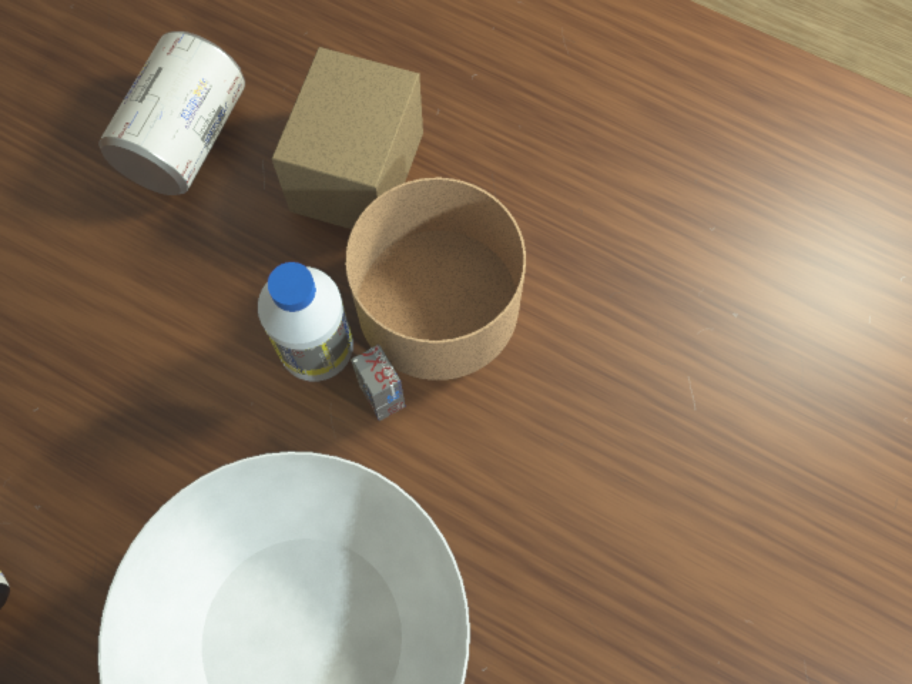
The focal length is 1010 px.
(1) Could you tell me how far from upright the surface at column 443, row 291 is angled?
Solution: 90 deg.
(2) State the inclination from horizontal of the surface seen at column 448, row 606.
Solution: 58 deg.
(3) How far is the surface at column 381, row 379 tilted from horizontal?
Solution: 1 deg.
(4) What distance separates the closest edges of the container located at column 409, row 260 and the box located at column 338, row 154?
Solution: 0.7 cm.
